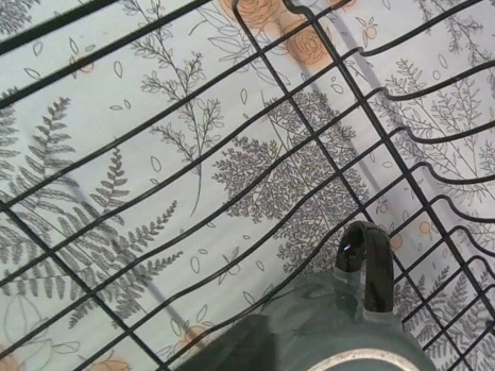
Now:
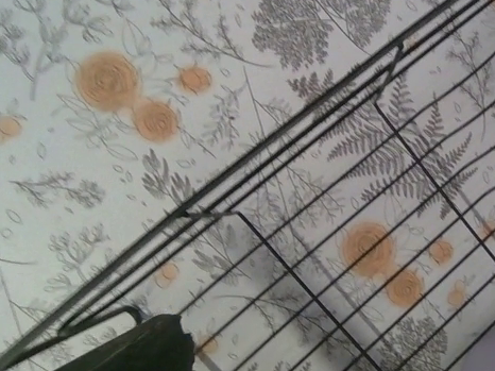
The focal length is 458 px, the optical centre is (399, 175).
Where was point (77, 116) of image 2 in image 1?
out of view
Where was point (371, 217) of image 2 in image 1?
out of view
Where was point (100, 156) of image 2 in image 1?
out of view
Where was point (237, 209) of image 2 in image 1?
out of view
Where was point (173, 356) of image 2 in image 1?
on the gripper
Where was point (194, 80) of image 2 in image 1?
out of view
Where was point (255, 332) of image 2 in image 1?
out of view
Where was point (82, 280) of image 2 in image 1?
out of view
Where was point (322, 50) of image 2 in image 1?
out of view
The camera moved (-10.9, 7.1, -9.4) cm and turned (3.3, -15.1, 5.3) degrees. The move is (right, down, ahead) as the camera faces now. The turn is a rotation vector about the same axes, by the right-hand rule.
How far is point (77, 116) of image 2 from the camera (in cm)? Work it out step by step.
Match in image 1: out of view, so can't triangulate
Depth by eye ≈ 30.4 cm
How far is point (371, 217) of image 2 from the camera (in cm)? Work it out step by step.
Match in image 1: out of view, so can't triangulate
Depth by eye ≈ 34.5 cm
